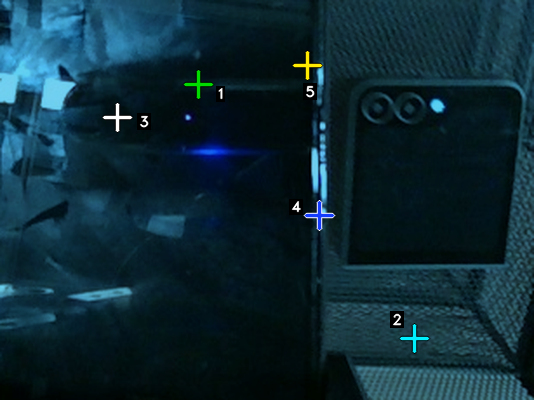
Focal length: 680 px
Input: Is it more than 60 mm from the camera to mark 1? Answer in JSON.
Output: {"answer": true}
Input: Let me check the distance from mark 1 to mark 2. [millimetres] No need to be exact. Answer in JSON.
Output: {"answer_mm": 267}
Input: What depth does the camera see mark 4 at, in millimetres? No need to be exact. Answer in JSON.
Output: {"answer_mm": 140}
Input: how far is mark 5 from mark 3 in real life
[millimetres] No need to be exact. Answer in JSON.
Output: {"answer_mm": 40}
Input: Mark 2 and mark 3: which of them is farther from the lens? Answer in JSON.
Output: {"answer": "mark 2"}
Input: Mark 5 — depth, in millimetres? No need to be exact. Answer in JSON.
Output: {"answer_mm": 136}
